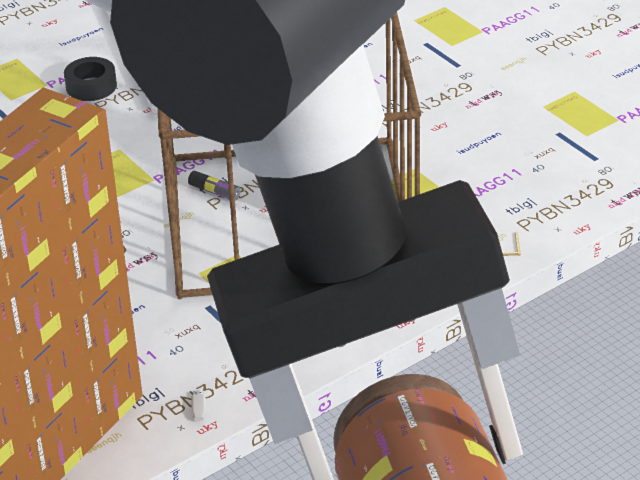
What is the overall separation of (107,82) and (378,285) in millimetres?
1032

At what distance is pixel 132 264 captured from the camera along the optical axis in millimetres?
1615

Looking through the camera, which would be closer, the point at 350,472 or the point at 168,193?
the point at 350,472

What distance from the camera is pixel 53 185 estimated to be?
1.28m

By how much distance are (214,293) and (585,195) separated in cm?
87.8

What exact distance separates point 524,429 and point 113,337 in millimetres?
1359

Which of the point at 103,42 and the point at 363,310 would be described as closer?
the point at 363,310

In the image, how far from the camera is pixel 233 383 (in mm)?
1493

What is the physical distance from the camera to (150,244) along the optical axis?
163.6cm

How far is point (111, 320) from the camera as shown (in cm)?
140.4

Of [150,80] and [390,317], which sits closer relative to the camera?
[150,80]

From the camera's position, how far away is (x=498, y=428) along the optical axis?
90.5 cm

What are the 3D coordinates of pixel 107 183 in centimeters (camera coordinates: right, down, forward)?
(-15.5, -4.1, 133.8)

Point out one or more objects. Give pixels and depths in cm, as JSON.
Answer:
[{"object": "battery", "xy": [212, 184], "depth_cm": 168.0}]

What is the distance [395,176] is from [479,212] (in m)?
0.85

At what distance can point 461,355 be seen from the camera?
9.203 ft

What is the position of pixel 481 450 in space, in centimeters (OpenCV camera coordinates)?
(8.0, 10.5, 90.9)

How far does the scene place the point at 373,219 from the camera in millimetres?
804
